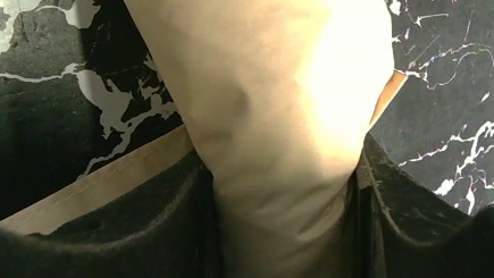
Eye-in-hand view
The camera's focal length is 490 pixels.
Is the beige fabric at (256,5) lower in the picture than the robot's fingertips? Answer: No.
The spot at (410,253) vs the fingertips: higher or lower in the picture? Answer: The spot at (410,253) is lower in the picture.
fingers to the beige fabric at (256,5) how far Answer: I estimate 6.2 centimetres.
